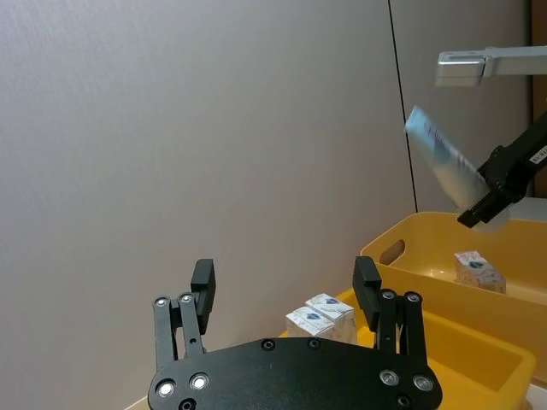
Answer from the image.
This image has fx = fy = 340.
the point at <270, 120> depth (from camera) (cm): 43.9
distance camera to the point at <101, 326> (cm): 36.0
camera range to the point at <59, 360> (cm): 34.2
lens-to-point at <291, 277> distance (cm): 49.2
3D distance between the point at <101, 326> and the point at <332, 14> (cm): 49.6
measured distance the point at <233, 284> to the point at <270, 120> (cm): 21.9
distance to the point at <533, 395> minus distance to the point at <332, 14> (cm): -10.1
